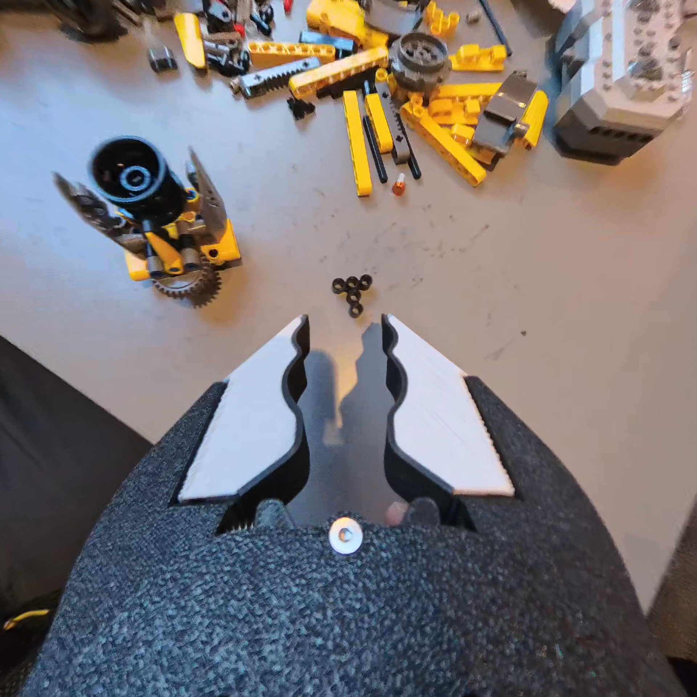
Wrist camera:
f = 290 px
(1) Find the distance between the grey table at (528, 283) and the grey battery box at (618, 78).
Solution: approximately 12.2 centimeters
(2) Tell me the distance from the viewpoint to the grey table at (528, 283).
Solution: approximately 18.4 centimeters
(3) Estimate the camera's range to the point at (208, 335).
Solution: approximately 16.7 centimeters
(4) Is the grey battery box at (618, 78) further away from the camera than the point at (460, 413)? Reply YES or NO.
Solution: YES
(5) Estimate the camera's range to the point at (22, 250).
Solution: approximately 16.6 centimeters
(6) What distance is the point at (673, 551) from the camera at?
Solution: approximately 16.4 centimeters
